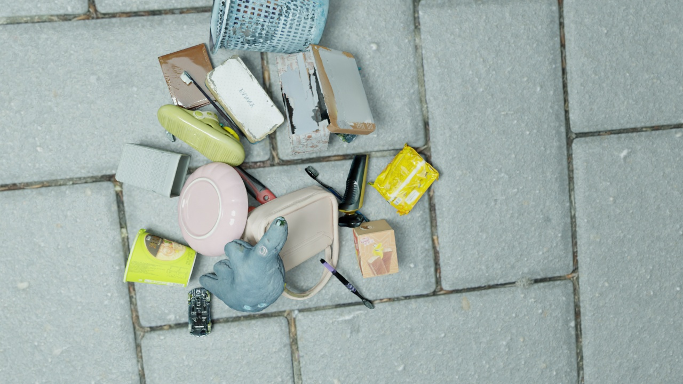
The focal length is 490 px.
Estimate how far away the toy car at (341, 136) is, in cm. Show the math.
Opposite edges: (321, 114), (352, 140)
Real span ≈ 8.9 cm
Span in the image = √((352 - 321)² + (140 - 114)²) = 40 px
Distance from the camera = focal length · real span / span in the image = 490 · 8.9 / 40 = 109.0 cm
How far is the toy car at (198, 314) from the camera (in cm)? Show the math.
Opposite edges: (199, 287), (200, 336)
Real span ≈ 10.5 cm
Span in the image = √((200 - 199)² + (336 - 287)²) = 49 px
Distance from the camera = focal length · real span / span in the image = 490 · 10.5 / 49 = 105.0 cm
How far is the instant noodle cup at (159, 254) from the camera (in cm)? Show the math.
Opposite edges: (129, 253), (191, 273)
Real span ≈ 13.4 cm
Span in the image = √((191 - 129)² + (273 - 253)²) = 65 px
Distance from the camera = focal length · real span / span in the image = 490 · 13.4 / 65 = 101.0 cm
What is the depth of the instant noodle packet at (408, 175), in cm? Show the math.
Opposite edges: (423, 158), (385, 199)
Real span ≈ 12.3 cm
Span in the image = √((423 - 385)² + (199 - 158)²) = 56 px
Distance from the camera = focal length · real span / span in the image = 490 · 12.3 / 56 = 107.6 cm
